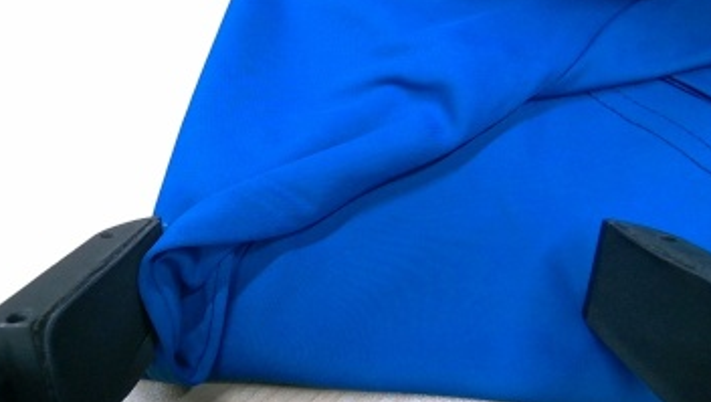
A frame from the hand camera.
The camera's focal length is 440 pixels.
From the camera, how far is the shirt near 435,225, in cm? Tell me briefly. Estimated at 9.5 centimetres.
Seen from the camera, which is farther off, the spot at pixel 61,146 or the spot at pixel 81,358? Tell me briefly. Farther: the spot at pixel 61,146
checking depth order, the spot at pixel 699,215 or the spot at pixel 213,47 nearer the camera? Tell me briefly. Closer: the spot at pixel 699,215
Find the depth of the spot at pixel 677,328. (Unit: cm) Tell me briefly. The spot at pixel 677,328 sits about 6.7 centimetres away.
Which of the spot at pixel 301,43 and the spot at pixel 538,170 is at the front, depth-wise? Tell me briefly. The spot at pixel 538,170 is the nearer one.
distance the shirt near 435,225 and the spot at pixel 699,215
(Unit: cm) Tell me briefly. Just about 5.8 centimetres.
